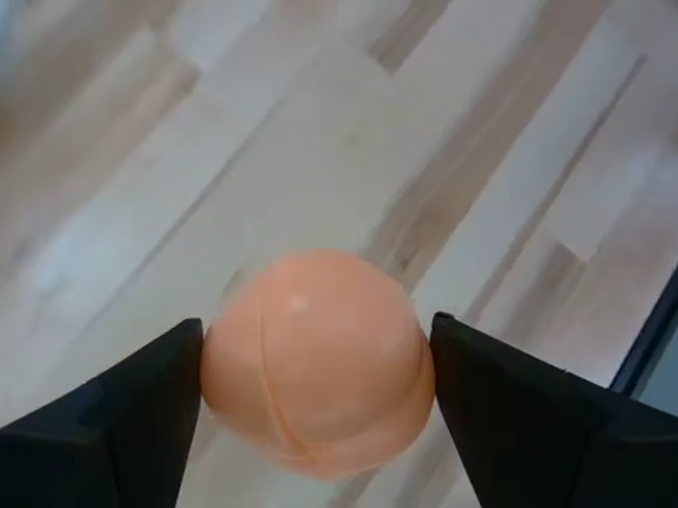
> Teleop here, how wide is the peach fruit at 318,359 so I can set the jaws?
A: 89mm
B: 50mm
B
